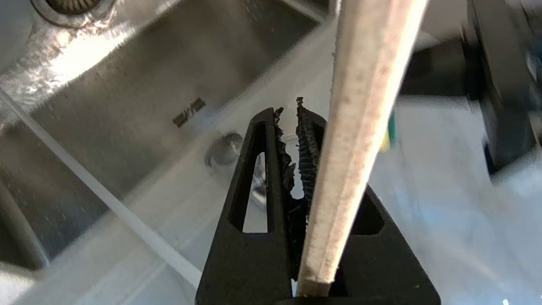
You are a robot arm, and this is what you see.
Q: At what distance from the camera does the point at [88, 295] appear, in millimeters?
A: Maybe 484 mm.
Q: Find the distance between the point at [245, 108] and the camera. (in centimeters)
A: About 50.5 cm from the camera.
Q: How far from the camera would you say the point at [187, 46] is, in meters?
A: About 0.535 m.
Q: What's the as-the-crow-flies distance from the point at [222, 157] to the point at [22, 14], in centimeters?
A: Around 29.1 cm.
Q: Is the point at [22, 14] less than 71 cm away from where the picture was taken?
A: Yes.
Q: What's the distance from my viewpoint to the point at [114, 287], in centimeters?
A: It's about 49.1 cm away.
